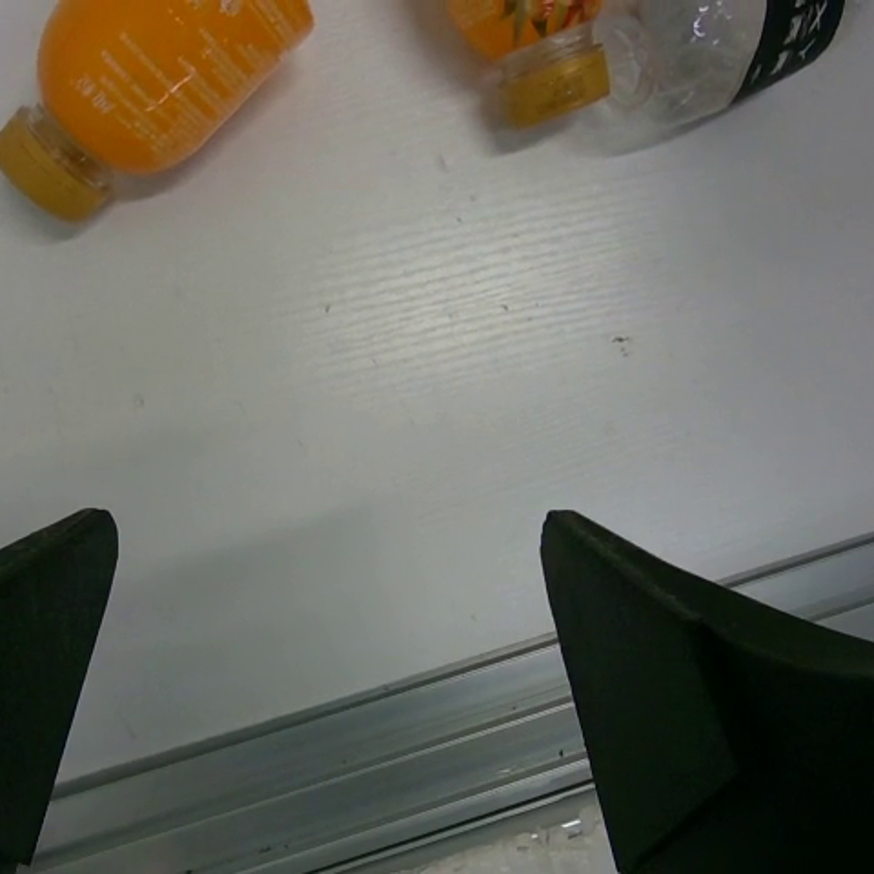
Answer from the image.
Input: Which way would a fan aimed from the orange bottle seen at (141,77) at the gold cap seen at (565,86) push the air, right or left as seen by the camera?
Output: right
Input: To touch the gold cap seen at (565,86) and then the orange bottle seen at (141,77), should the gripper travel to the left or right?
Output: left
